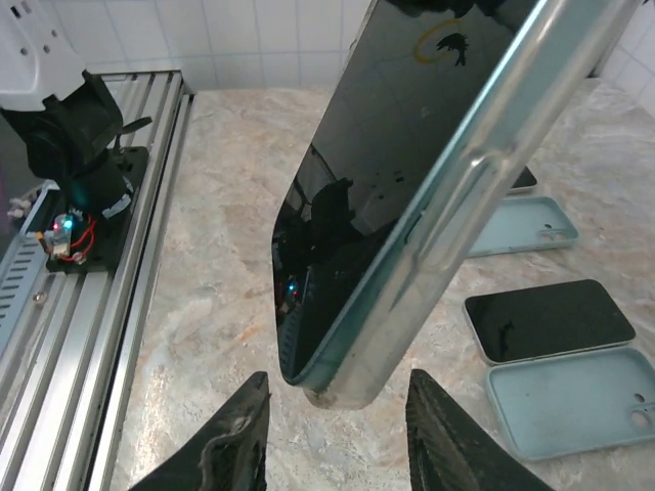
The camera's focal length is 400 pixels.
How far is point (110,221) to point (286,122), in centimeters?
Roughly 27.6 cm in a straight line.
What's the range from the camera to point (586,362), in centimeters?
Roughly 35.5 cm from the viewpoint.
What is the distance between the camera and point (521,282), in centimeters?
Roughly 41.0 cm from the viewpoint.
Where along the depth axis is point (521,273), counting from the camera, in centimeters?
It's 41.7 cm away.
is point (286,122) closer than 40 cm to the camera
No
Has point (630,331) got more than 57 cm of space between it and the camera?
No
